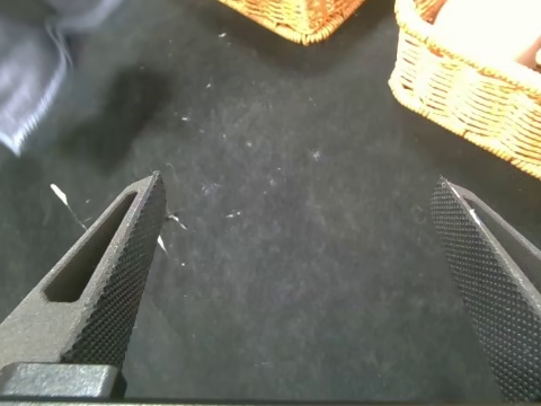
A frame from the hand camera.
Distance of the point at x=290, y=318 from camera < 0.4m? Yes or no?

Yes.

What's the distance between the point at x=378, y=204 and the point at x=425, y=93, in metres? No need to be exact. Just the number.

0.08

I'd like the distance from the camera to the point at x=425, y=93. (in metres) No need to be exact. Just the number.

0.24

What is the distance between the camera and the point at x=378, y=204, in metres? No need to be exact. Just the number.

0.24

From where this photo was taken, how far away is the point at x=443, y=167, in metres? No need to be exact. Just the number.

0.24

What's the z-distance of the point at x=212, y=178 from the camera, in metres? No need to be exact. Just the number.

0.28

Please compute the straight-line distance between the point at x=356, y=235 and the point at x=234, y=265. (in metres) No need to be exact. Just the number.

0.08

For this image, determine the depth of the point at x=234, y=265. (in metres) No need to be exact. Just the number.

0.25

